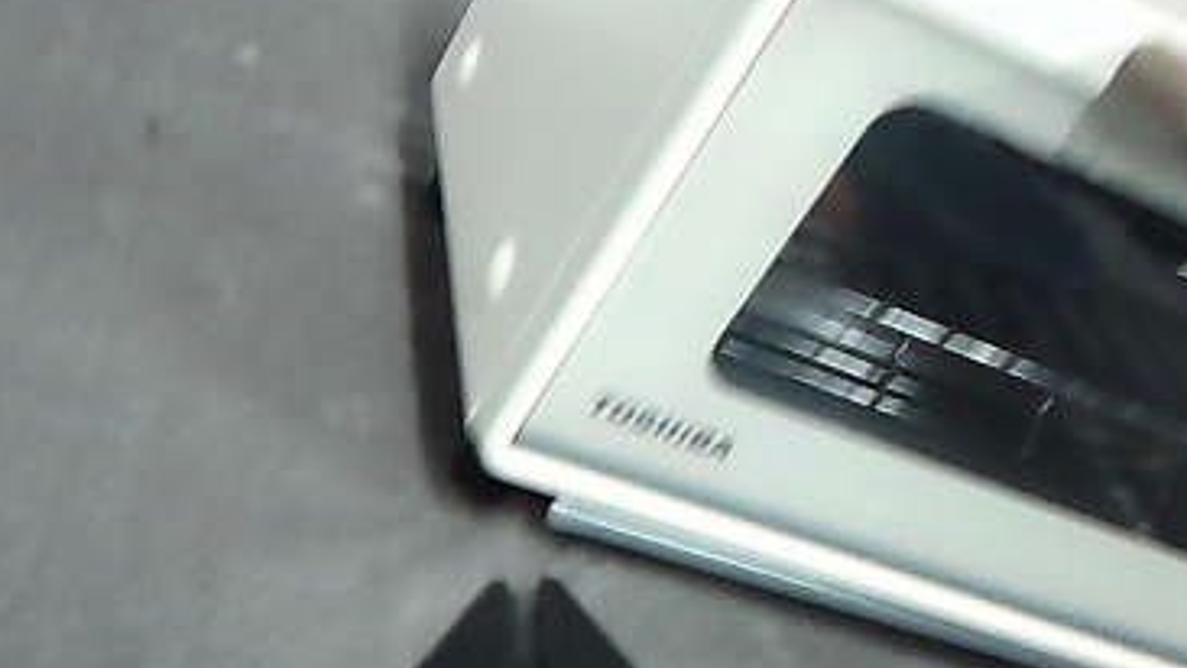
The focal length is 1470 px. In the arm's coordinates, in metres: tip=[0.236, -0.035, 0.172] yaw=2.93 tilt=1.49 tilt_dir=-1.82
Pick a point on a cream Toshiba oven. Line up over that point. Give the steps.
Cream Toshiba oven: at (997, 205)
Where the gripper would land: below the image
Offset right in the image ≈ 0.123 m
Offset up in the image ≈ 0.221 m
Image right, in the arm's axes = (cos(yaw), sin(yaw)) = (cos(2.93), sin(2.93)) = (-0.978, 0.210)
Image up, in the arm's axes = (-sin(yaw), cos(yaw)) = (-0.210, -0.978)
Move = offset right × image right + offset up × image up = 0.123 × (-0.978, 0.210) + 0.221 × (-0.210, -0.978) = (-0.167, -0.190) m
Goal = tip + move = (0.236, -0.035) + (-0.167, -0.190) = (0.069, -0.225) m
Distance to move = √((-0.167)² + (-0.190)²) = 0.253 m
Lined up already (within 0.02 m)? 0.253 ≥ 0.02, so no
